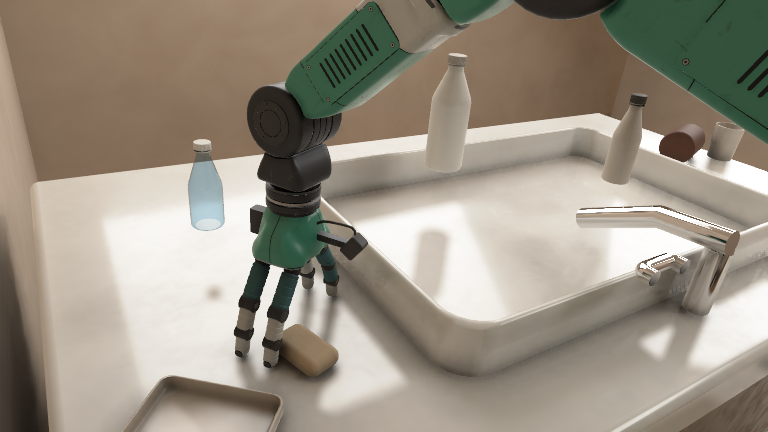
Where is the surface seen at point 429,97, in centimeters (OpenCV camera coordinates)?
(31.5, -81.9, 372.1)

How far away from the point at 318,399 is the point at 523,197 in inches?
25.75

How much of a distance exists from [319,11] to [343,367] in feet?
9.20

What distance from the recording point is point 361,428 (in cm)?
53.0

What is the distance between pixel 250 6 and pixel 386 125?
1.18 m

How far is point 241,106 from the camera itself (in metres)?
3.05

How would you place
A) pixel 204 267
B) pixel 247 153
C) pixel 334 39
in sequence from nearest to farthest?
pixel 334 39 → pixel 204 267 → pixel 247 153

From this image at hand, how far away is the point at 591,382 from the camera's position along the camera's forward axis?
24.16 inches

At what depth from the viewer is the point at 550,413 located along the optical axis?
0.57 meters

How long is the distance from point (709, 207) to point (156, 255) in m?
1.03

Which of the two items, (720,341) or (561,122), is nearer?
(720,341)

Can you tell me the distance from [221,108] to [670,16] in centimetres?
291.8

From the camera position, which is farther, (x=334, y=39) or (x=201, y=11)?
(x=201, y=11)

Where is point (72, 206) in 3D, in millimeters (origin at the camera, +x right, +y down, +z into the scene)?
(-512, -16, 885)

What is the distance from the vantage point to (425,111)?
3.75 meters

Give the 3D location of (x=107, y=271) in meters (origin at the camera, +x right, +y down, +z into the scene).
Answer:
(-0.375, 0.075, 0.730)

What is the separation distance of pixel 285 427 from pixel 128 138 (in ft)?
8.75

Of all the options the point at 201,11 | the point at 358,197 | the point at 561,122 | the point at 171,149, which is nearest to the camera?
the point at 358,197

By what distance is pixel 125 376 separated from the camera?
0.56m

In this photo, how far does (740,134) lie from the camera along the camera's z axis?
4.383ft

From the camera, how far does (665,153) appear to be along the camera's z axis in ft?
4.34

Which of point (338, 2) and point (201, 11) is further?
point (338, 2)

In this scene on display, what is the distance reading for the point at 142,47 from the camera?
265.9cm
